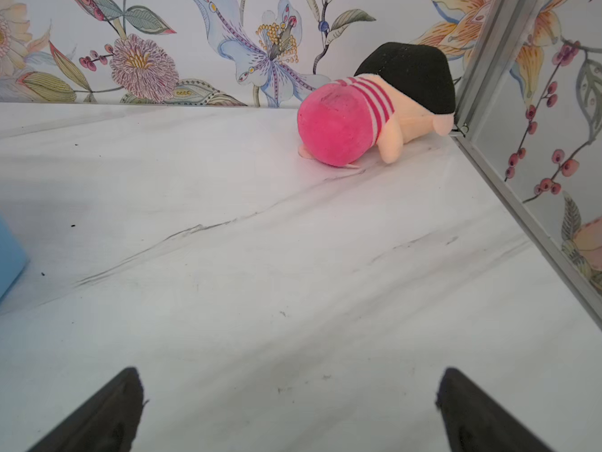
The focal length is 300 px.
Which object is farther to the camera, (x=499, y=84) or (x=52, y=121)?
(x=499, y=84)

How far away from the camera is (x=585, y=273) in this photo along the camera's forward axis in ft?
1.016

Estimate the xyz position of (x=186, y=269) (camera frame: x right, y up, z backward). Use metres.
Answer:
(-0.086, -0.030, -0.223)

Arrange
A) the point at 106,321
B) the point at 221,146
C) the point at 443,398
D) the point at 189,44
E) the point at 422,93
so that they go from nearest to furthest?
the point at 443,398 → the point at 106,321 → the point at 422,93 → the point at 221,146 → the point at 189,44

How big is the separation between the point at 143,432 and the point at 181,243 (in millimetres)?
122

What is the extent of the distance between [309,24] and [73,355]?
40.5cm

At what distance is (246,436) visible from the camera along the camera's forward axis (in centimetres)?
15.8

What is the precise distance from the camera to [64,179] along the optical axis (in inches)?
11.10

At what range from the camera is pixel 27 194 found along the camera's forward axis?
10.41 inches

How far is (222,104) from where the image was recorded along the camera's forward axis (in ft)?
1.461

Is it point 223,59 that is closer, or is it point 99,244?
point 99,244

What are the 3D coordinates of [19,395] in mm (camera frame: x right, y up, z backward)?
(-154, -87, -161)

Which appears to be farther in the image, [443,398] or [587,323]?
[587,323]

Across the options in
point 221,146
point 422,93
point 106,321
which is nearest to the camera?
point 106,321

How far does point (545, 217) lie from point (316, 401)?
0.336 m

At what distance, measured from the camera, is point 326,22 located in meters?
0.384

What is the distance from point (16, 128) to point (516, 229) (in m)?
0.538

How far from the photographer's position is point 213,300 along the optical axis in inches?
8.22

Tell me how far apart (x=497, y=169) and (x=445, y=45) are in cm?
17.4

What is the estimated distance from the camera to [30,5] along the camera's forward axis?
1.132 feet

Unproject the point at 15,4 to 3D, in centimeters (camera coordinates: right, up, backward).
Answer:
(-34.9, 25.3, -34.3)

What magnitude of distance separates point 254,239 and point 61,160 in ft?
0.755

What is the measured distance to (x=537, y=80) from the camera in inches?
14.14
